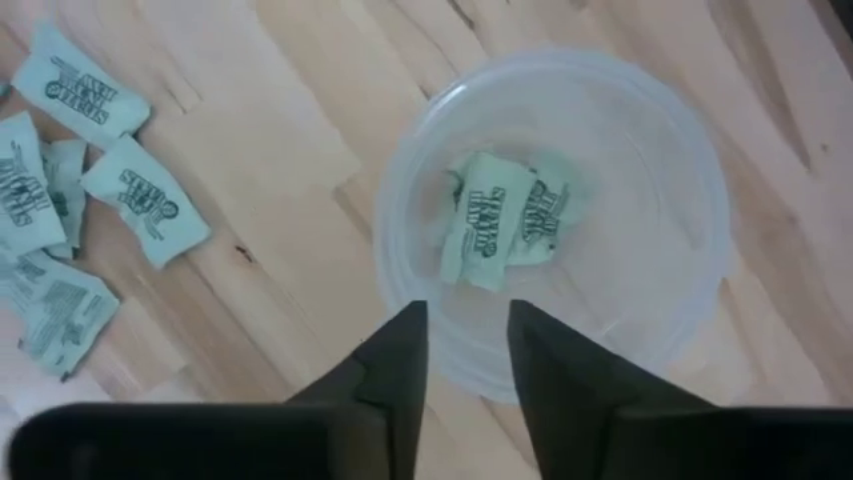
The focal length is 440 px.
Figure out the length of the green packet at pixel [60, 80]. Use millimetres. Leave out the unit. 59
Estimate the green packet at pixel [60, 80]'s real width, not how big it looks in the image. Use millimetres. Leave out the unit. 32
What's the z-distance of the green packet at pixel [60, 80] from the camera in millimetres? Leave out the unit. 206
